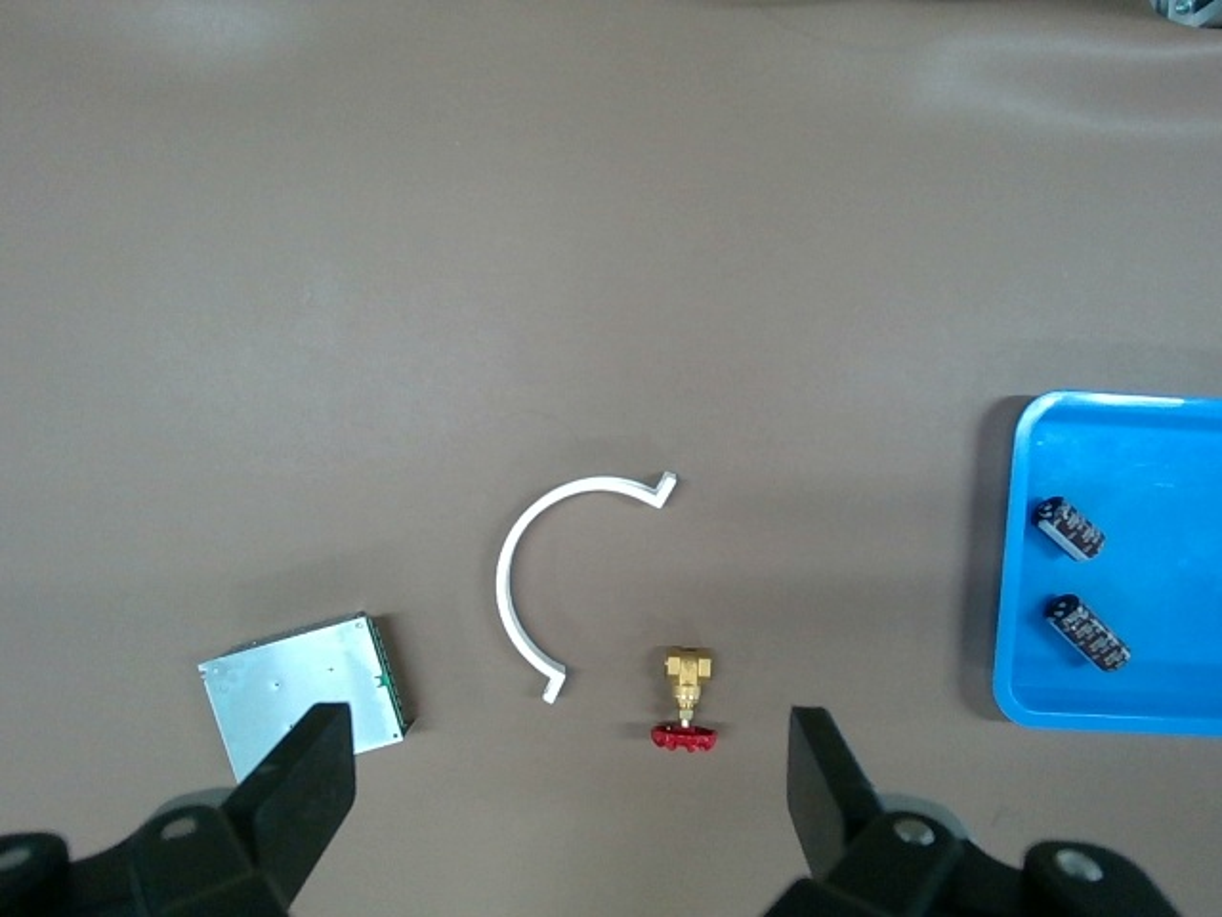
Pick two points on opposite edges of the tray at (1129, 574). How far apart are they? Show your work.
Actual size ≈ 26.2 cm
Edge pixels: (1104, 730), (1120, 394)
Apparent size = √((1120 - 1104)² + (730 - 394)²) = 336 px
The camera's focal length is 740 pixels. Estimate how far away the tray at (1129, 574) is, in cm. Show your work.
Depth = focal length · actual size / apparent size = 740 · 26.2 / 336 = 57.7 cm
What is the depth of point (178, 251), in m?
0.56
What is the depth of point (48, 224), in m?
0.56
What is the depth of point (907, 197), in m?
0.58
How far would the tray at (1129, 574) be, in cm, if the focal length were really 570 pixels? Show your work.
Depth = focal length · actual size / apparent size = 570 · 26.2 / 336 = 44.4 cm
